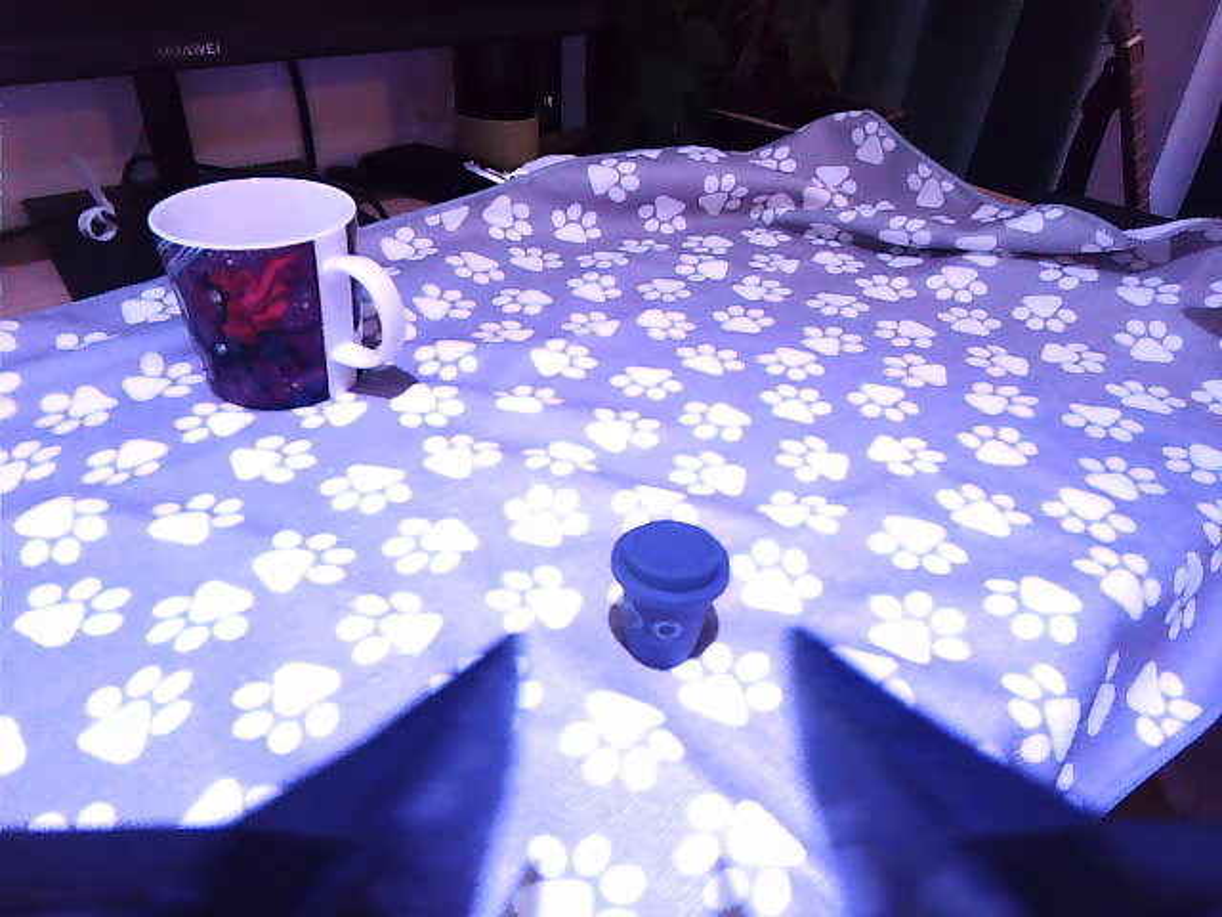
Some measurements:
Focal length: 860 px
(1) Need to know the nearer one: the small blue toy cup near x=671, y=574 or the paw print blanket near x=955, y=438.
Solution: The small blue toy cup
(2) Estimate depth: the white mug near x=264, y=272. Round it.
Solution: 34 centimeters
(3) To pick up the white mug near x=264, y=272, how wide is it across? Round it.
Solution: 7 centimeters
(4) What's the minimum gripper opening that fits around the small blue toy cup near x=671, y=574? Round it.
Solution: 3 centimeters
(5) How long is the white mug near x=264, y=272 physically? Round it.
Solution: 11 centimeters
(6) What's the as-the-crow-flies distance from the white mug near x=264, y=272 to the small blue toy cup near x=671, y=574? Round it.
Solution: 21 centimeters
